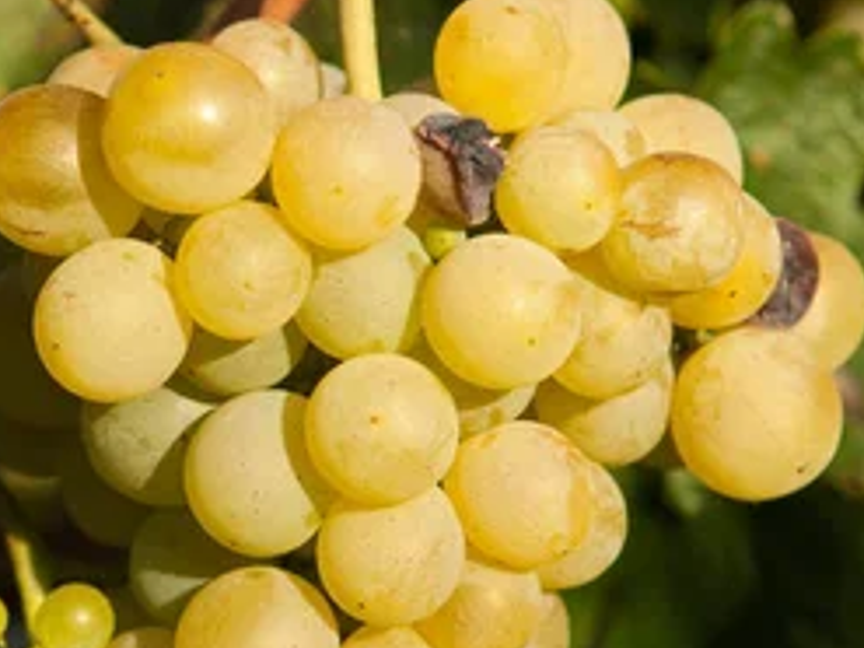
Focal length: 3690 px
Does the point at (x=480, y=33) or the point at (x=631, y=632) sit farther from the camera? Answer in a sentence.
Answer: Of the point at (x=480, y=33) and the point at (x=631, y=632), the one farther from the camera is the point at (x=631, y=632).
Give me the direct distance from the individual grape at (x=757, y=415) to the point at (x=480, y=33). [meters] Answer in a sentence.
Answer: From the individual grape at (x=757, y=415) to the point at (x=480, y=33) it is 0.04 m.
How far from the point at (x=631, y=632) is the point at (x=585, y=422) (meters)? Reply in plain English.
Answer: Straight-line distance, the point at (x=585, y=422) to the point at (x=631, y=632): 0.08 m.
